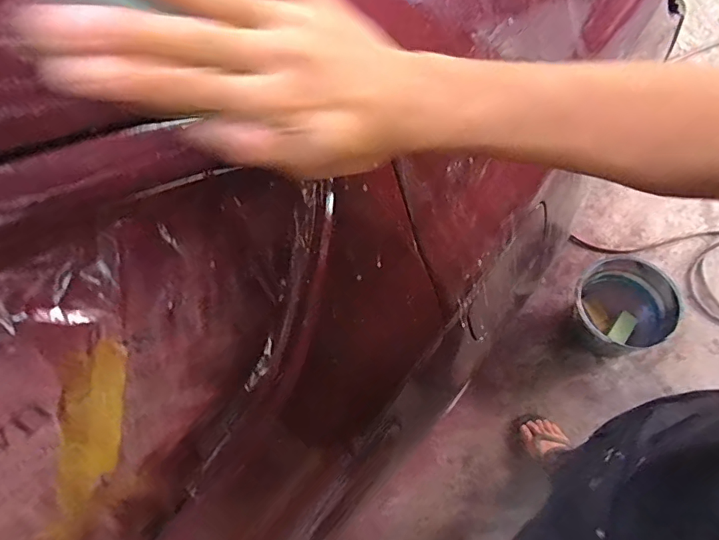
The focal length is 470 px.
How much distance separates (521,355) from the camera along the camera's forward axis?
4.455 ft

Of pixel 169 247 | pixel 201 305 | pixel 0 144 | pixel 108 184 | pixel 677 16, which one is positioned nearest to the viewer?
pixel 0 144

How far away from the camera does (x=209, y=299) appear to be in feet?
1.09

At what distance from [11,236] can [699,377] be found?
151.4cm

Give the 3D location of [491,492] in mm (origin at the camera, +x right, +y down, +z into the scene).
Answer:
(365, 613, 1267)

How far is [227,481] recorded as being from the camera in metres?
1.35

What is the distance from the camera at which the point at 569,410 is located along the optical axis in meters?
1.27

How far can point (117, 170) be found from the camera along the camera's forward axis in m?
0.26

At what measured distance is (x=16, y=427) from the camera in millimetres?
274

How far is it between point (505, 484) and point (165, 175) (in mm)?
1286

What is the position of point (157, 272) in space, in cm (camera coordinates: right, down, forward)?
(-12.2, 0.1, 30.0)

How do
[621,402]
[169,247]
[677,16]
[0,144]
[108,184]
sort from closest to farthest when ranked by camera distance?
[0,144]
[108,184]
[169,247]
[677,16]
[621,402]

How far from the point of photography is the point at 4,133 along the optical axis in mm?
224

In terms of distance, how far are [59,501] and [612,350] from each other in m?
1.38

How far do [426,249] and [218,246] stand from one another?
8.52 inches

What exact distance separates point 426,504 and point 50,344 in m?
1.26

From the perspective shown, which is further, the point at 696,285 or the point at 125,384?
the point at 696,285

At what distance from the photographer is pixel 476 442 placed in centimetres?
132.1

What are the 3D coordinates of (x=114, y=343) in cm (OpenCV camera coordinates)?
(-14.6, 4.4, 29.7)

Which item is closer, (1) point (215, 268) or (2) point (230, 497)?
(1) point (215, 268)

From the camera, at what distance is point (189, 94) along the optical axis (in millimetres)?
253

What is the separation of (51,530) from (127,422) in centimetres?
7.7
